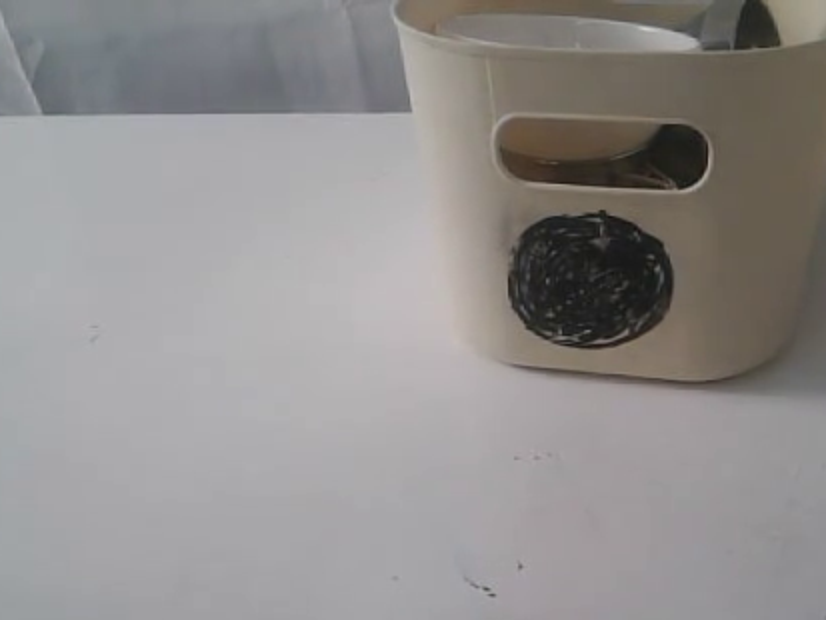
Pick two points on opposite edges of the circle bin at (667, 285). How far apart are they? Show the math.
Real span: about 15.0 cm
Opposite edges: (431, 191), (823, 191)
Span in pixels = 823 - 431 = 392 px
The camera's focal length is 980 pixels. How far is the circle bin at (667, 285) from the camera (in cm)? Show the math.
Distance from the camera = focal length * real span / span in pixels = 980 * 15.0 / 392 = 37.5 cm
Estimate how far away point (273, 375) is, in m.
0.442
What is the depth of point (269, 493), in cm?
37.8
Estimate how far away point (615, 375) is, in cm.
43.1
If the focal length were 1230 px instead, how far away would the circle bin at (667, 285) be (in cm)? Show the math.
Distance from the camera = focal length * real span / span in pixels = 1230 * 15.0 / 392 = 47.1 cm
